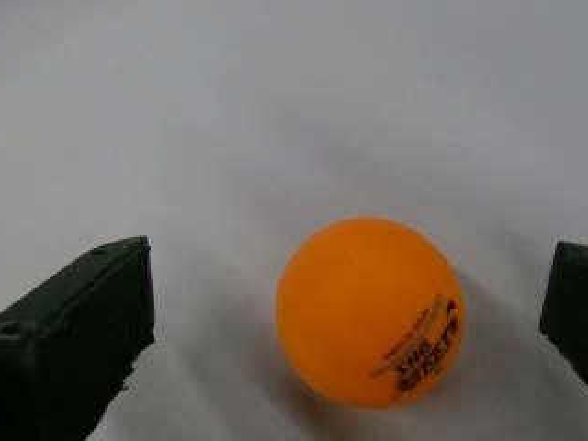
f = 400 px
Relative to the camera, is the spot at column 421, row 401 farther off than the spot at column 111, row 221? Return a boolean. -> False
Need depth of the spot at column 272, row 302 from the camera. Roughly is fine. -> About 109 mm
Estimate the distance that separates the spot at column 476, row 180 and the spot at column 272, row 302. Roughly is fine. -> About 71 mm
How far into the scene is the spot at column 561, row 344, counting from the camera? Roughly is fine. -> About 86 mm
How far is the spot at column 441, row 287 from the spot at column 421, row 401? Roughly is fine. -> About 37 mm
